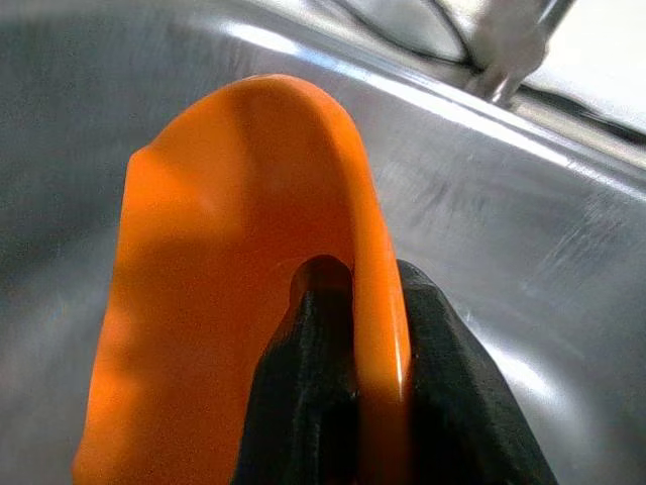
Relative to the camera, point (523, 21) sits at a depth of 26.5 cm.
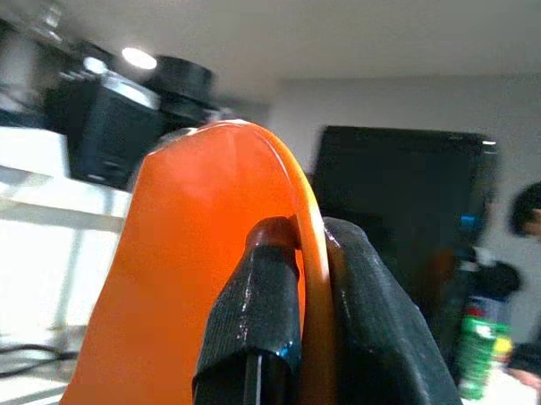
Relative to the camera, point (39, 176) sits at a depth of 42.0 cm.
